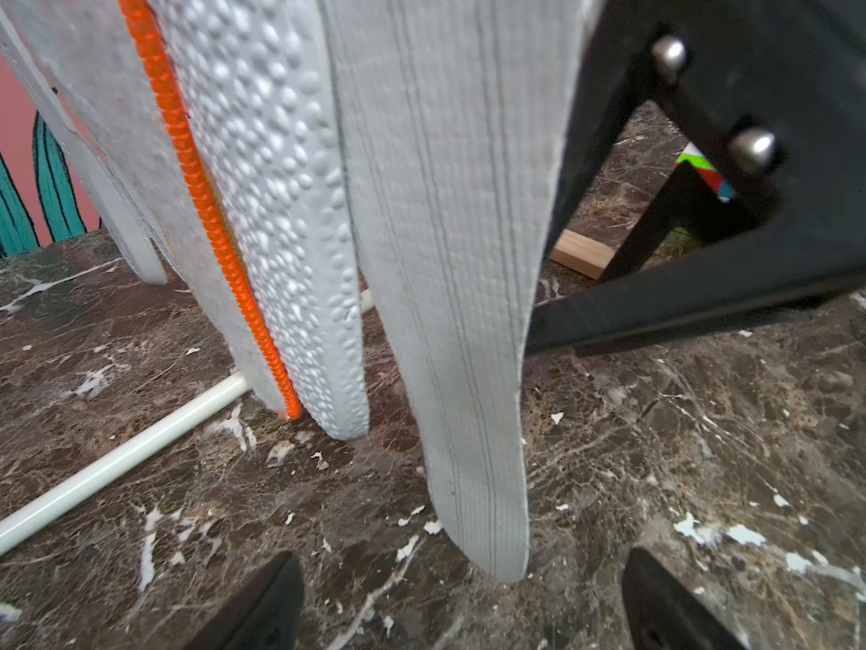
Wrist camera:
Along its own axes, the gripper should go toward the white dimpled insole at <245, 48> by one inch to the left and four inches up.
